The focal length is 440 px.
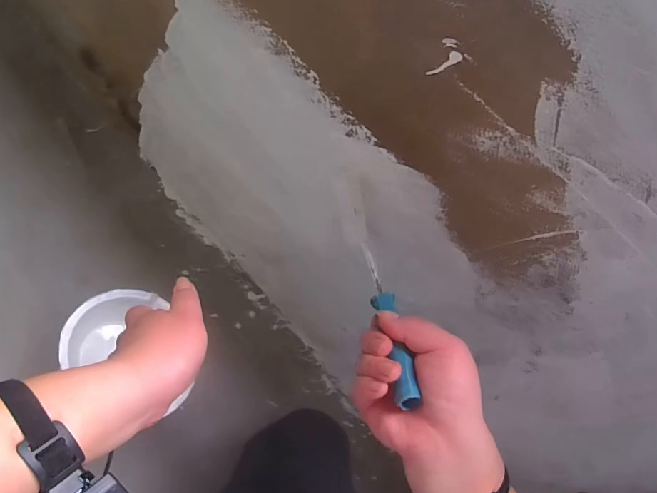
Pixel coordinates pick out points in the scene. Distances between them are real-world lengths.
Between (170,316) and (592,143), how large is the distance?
377mm

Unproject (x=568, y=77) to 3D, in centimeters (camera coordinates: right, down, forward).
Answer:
(20.4, -12.2, 29.8)

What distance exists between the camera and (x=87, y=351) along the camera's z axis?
455 mm

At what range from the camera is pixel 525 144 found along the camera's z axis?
35.9 cm

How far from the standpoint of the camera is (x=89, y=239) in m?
0.708

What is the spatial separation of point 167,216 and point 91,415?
619 millimetres

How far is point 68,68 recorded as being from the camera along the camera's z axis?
2.240 feet

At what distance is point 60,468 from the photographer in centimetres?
19.7

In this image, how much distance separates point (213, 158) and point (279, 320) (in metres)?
0.372

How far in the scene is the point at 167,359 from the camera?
282 mm

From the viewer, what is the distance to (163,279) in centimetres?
78.1

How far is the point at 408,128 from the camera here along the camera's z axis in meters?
0.427

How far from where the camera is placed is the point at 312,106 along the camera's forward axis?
0.470m

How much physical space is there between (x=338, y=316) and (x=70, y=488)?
1.830ft

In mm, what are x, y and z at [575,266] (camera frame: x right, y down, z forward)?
(262, 30, 406)

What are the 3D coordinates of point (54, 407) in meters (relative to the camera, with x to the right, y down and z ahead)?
(-0.153, 0.103, 0.210)
